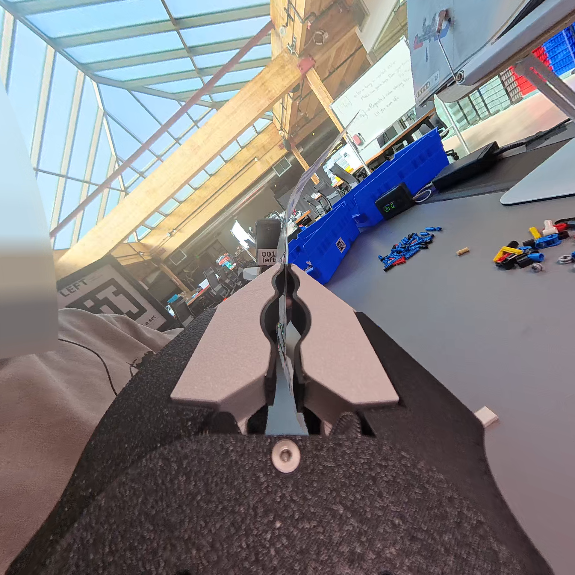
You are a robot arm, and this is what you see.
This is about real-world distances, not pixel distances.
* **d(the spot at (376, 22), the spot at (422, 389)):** 6.82 m
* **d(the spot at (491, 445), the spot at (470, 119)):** 6.45 m
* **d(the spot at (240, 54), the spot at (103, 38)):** 2.43 m
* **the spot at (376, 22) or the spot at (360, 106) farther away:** the spot at (376, 22)
